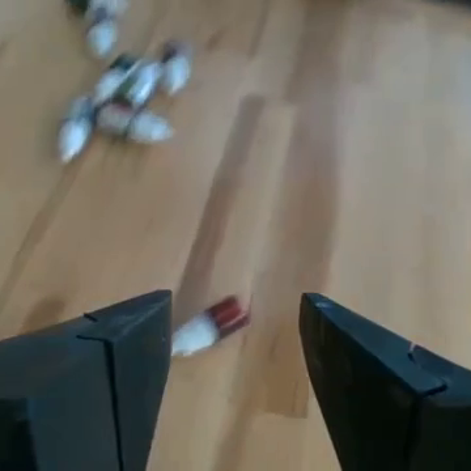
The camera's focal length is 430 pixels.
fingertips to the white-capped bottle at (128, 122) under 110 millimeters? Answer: No
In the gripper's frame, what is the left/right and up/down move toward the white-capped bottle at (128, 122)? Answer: 61 millimeters left; 26 millimeters up
